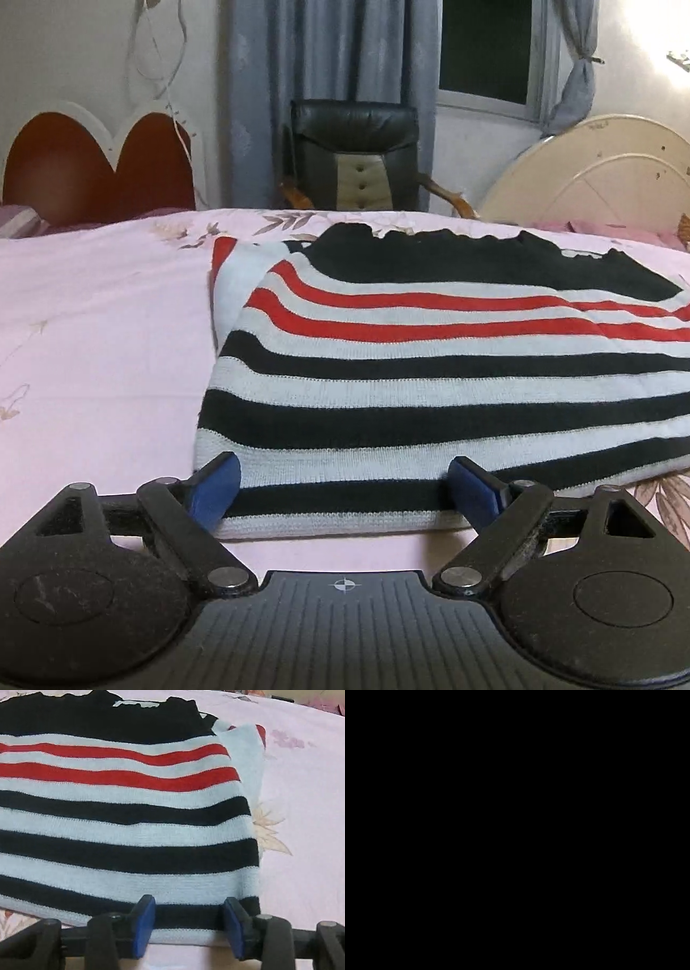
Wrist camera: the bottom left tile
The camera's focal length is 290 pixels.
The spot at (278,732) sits 32.3 centimeters from the camera.
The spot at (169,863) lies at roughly 17.2 centimeters from the camera.
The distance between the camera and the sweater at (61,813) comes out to 19.0 centimeters.
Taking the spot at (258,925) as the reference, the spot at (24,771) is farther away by 11.9 centimeters.
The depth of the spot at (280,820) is 21.7 centimeters.
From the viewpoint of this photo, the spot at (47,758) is 22.7 centimeters away.
